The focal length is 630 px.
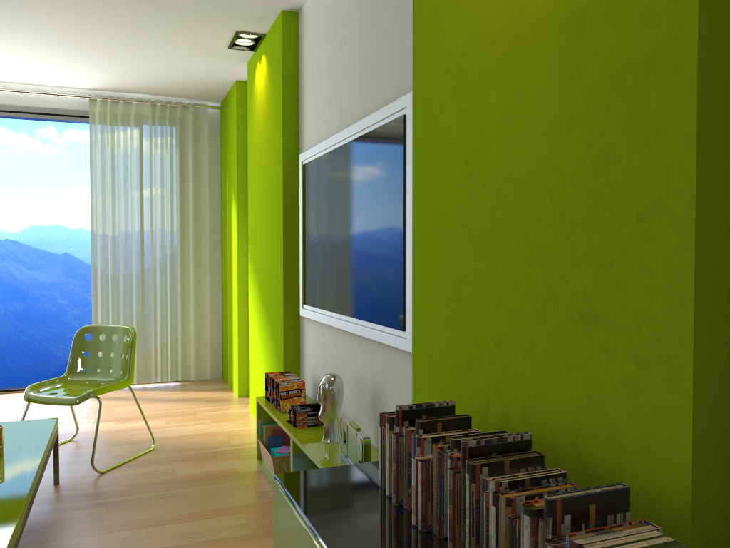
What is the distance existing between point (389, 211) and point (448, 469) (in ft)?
4.33

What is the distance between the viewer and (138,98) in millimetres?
5662

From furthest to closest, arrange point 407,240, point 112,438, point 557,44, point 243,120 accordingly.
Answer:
point 243,120 → point 112,438 → point 407,240 → point 557,44

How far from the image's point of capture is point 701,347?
42.2 inches

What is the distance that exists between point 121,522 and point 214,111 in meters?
4.18

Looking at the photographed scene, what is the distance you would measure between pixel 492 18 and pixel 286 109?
229 centimetres

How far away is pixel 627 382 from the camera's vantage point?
1.20 metres

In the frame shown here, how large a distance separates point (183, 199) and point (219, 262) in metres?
0.69

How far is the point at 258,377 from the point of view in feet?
14.7

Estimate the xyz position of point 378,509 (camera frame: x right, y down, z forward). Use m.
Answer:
(0.03, 0.57, 1.53)

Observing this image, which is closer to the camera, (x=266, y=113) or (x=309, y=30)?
(x=309, y=30)

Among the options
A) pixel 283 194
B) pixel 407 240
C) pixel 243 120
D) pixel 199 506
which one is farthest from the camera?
pixel 243 120

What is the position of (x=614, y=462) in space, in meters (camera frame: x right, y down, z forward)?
(0.49, 0.37, 1.24)

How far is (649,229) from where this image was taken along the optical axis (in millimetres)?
1150

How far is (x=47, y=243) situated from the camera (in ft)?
36.5

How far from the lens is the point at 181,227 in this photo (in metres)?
5.82

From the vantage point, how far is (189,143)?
5.84 m

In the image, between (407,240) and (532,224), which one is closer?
(532,224)

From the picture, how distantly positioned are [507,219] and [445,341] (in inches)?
18.6

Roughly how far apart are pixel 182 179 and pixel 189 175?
0.08 m

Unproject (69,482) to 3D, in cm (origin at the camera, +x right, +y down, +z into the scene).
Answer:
(-155, 110, 332)

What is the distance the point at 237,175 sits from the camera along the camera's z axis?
17.2ft
